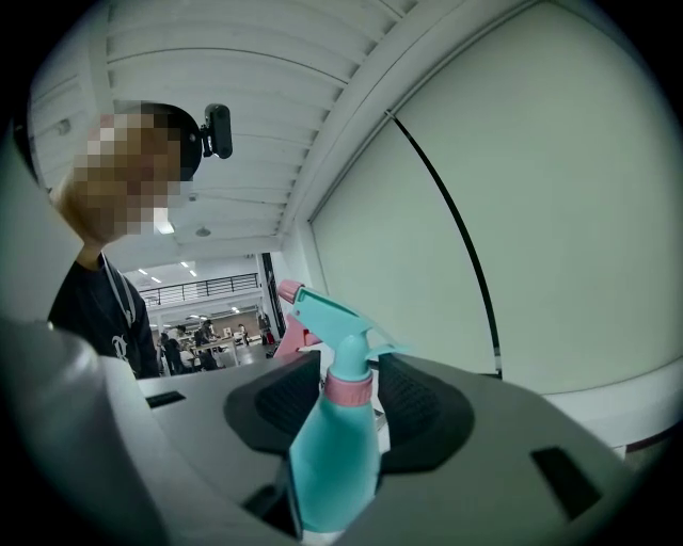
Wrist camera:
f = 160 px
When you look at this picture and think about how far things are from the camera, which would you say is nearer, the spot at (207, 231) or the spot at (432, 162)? the spot at (432, 162)
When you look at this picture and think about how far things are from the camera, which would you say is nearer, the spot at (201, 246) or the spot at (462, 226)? the spot at (462, 226)
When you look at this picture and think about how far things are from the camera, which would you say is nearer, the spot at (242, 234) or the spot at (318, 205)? the spot at (318, 205)
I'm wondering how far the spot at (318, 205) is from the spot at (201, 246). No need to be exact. about 2.3 m
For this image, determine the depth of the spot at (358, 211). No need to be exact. about 1.5 m
